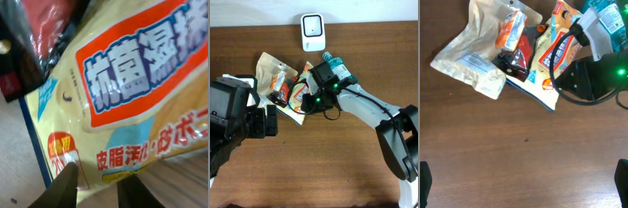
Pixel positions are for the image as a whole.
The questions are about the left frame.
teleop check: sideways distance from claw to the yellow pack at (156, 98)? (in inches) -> right: 1.1 in
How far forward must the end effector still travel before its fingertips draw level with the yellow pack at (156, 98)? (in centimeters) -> approx. 0.6 cm
